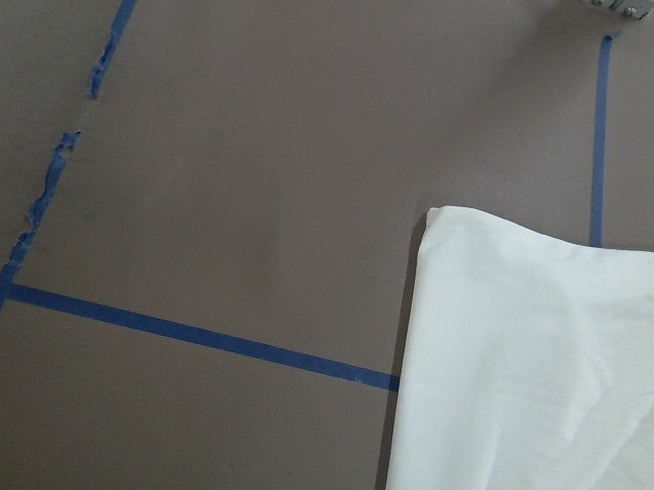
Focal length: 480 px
distance camera pixel (603, 91)
(1) 417 millimeters
(2) 608 millimeters
=> (1) 417 millimeters
Between pixel (489, 235) and pixel (267, 402), what's closest to the camera?
(1) pixel (267, 402)
(2) pixel (489, 235)
=> (1) pixel (267, 402)
I want to know how far pixel (267, 402) is from pixel (603, 91).
(1) 385 millimeters
(2) 677 millimeters
=> (1) 385 millimeters
How far do you reckon pixel (321, 163) is from pixel (470, 31)?
(1) 410 millimeters
(2) 188 millimeters
(3) 87 millimeters
=> (2) 188 millimeters
I want to know how far pixel (321, 163) is from the camera.
(1) 354 millimeters
(2) 606 millimeters
=> (1) 354 millimeters
what depth is pixel (569, 395) at
(1) 334 millimeters
(2) 165 millimeters
=> (1) 334 millimeters
Tell me the distance between the camera and pixel (470, 31).
(1) 411 millimeters
(2) 195 millimeters
(3) 1840 millimeters
(4) 870 millimeters
=> (1) 411 millimeters
Is pixel (121, 143) less than 200 millimeters away from where the picture was taken?
(1) No
(2) Yes
=> (1) No
